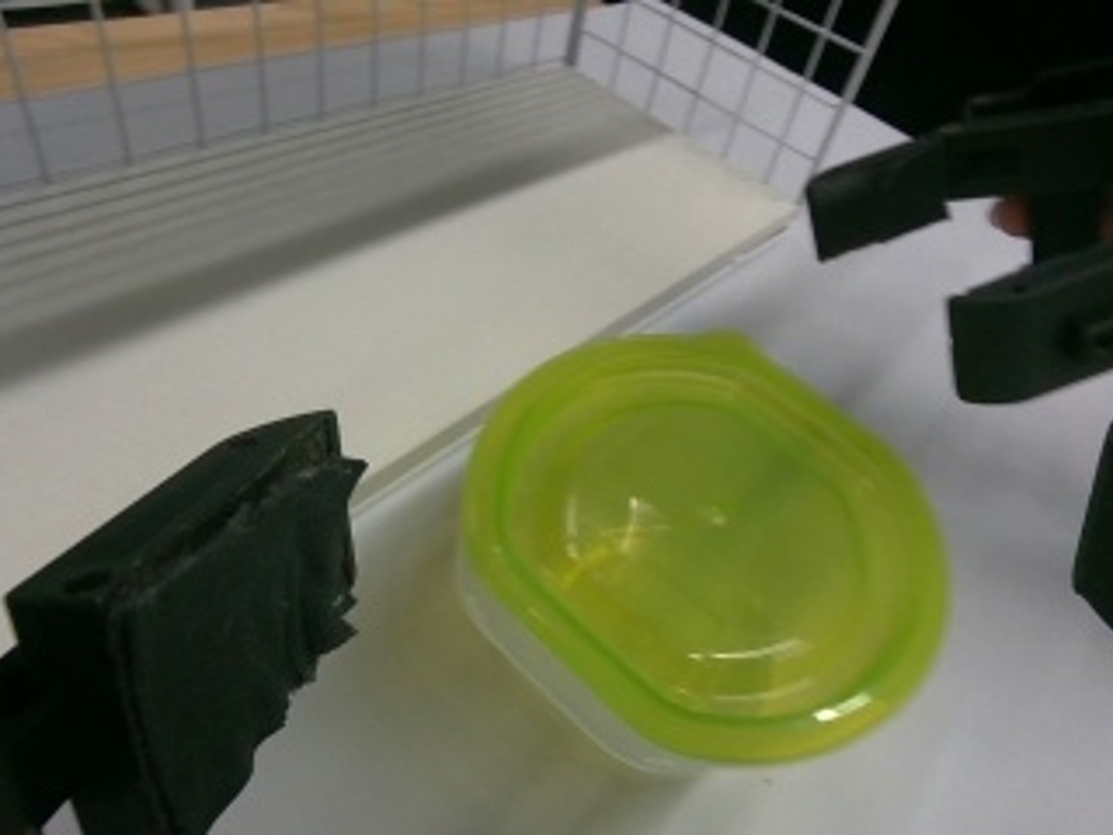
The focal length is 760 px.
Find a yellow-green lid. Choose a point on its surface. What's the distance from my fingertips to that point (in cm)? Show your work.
Where the fingertips would meet: pixel (707, 468), depth ≈ 11.4 cm
Yellow-green lid: pixel (711, 537), depth ≈ 17.7 cm
Forward = object depth − fingertip depth = 17.7 − 11.4 = 6.3 cm
Right of the fingertips ≈ 0.6 cm
Down from the fingertips ≈ 2.0 cm
Total distance = √(forward² + right² + down²) = √(6.3² + 0.6² + 2.0²) = 6.6 cm
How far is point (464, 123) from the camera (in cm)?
33.6
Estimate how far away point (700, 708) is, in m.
0.132
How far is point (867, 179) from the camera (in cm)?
21.1
